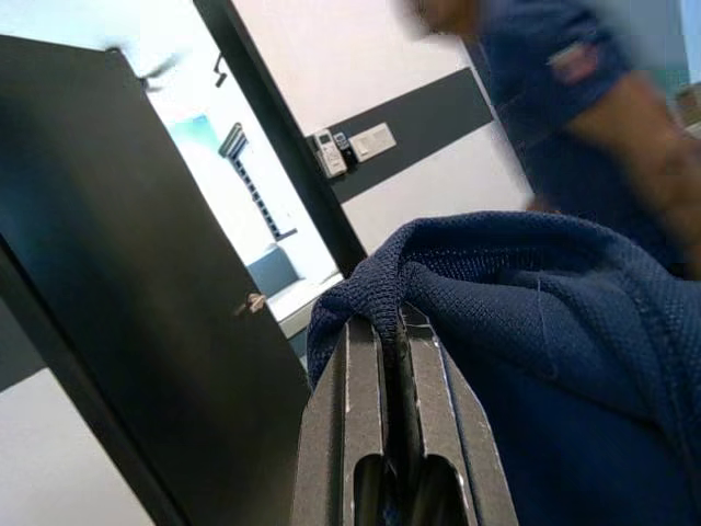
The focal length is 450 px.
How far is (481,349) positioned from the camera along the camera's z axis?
0.10 m

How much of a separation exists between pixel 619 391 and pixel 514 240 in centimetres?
4.1

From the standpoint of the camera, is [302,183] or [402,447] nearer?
[402,447]

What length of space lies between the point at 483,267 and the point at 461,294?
1.3 centimetres

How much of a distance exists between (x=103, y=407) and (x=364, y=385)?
1.08 meters

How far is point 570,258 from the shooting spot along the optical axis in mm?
104

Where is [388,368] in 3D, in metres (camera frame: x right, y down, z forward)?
(0.006, 0.021, 0.084)

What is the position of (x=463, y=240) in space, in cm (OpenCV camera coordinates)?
(2.8, -0.5, 11.2)

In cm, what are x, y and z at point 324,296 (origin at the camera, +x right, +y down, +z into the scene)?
(-0.7, 0.8, 10.3)

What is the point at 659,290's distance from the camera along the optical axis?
8.0 centimetres

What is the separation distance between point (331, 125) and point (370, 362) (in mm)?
1127

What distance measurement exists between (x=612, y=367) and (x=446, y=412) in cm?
3.6

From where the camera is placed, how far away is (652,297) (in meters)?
0.08

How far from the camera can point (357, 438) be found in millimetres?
66

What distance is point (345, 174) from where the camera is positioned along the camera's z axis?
1136 mm

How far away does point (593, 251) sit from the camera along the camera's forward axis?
99 millimetres

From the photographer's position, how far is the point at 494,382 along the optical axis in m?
0.10

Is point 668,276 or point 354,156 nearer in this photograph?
point 668,276

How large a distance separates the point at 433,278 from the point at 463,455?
49 mm

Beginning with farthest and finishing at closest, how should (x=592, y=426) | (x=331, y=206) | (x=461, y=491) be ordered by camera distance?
(x=331, y=206) > (x=592, y=426) > (x=461, y=491)

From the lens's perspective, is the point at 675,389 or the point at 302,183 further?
the point at 302,183

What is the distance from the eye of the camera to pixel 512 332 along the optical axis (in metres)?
0.09

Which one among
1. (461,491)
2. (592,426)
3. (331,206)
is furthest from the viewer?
(331,206)
